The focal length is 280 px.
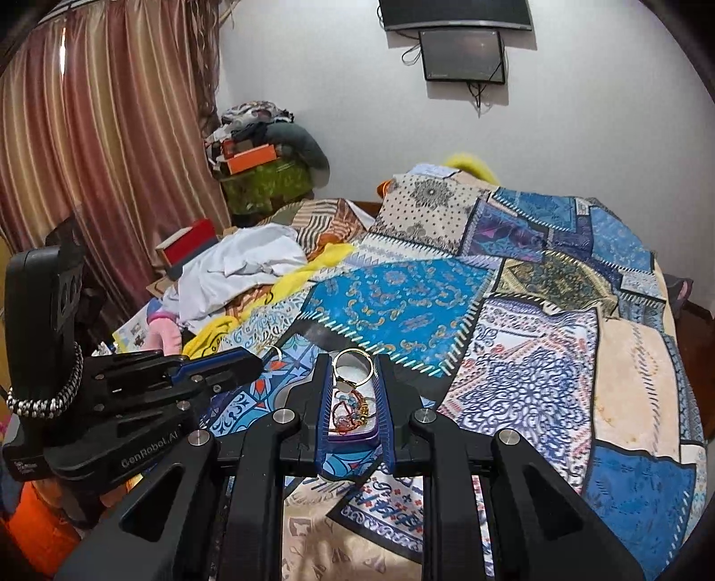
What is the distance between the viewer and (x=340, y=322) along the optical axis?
34.5cm

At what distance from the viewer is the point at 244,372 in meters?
0.161

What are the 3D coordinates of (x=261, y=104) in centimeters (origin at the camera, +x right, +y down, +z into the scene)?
(-54.8, -120.1, 136.7)

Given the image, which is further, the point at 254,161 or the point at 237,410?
the point at 254,161

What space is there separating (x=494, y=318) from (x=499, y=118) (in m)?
1.254

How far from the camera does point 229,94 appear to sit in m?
1.622

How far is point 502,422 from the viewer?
7.06 inches

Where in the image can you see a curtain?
[103,133]

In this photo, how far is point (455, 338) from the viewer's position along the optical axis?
303 millimetres

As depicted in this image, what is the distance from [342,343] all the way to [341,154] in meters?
1.573

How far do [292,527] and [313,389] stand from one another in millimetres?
143

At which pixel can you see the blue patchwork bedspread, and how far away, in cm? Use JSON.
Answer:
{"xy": [536, 335], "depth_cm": 26.8}

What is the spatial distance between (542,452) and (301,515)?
0.187 m

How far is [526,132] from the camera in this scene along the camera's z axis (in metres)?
0.957

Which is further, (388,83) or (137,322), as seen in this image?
(388,83)

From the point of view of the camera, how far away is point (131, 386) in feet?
0.416

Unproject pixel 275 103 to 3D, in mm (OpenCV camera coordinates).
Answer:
(-502, -1331, 1528)

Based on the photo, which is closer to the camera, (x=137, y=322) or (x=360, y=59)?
(x=137, y=322)

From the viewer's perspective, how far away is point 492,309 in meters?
0.317
